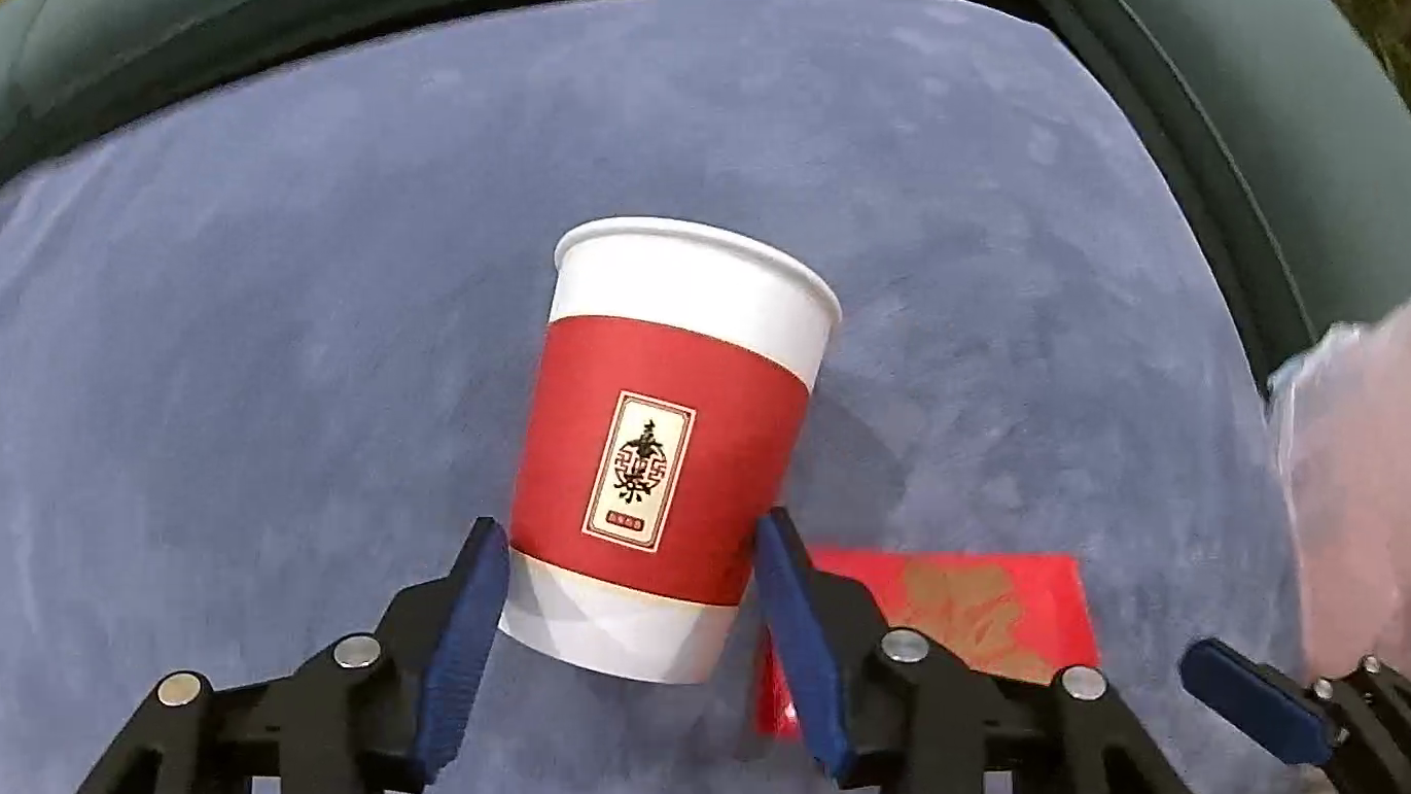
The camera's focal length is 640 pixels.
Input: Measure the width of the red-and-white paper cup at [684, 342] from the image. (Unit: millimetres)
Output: Looks like 54 millimetres.
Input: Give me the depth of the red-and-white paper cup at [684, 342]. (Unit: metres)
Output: The camera is 0.118 metres from the red-and-white paper cup at [684, 342].
